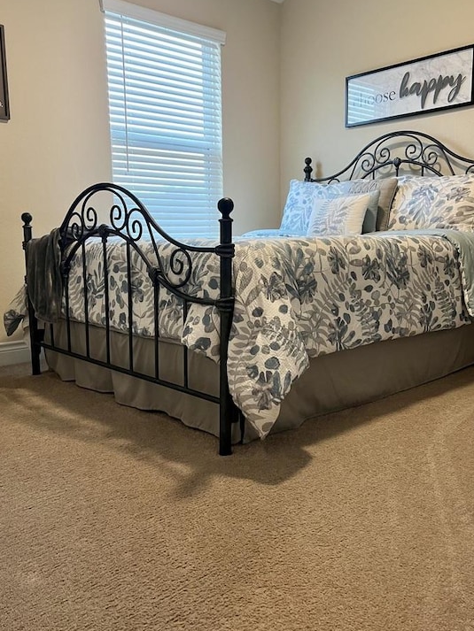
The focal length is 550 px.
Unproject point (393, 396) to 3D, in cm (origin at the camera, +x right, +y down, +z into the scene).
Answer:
(69, 36, 242)

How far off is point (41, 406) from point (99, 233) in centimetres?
78

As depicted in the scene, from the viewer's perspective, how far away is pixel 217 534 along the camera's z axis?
1.37m

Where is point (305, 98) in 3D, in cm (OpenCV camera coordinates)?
(51, -163, 410)

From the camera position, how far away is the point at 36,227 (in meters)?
3.14

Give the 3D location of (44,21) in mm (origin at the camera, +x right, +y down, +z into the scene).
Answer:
(-1054, -1615, 3048)

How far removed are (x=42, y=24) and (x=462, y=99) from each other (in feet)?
7.95

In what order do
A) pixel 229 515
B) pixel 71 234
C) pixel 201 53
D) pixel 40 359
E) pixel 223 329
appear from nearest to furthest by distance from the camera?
pixel 229 515
pixel 223 329
pixel 71 234
pixel 40 359
pixel 201 53

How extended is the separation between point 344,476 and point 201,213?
8.61 ft

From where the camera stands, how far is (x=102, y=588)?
3.82ft

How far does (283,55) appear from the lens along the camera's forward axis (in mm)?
4212

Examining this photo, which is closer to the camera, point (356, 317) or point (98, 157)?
point (356, 317)

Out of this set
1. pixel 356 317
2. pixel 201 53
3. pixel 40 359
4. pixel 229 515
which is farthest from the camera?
pixel 201 53

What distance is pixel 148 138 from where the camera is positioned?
3.58 metres

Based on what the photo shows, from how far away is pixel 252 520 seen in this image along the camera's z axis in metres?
1.43

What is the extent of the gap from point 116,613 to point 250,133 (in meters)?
3.62

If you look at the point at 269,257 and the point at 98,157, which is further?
the point at 98,157

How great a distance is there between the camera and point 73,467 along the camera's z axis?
5.78ft

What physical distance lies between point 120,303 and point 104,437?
578mm

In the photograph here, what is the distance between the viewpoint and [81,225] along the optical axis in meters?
2.43

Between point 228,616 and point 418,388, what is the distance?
1.74m

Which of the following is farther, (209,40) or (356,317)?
(209,40)

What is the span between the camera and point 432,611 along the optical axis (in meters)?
1.08
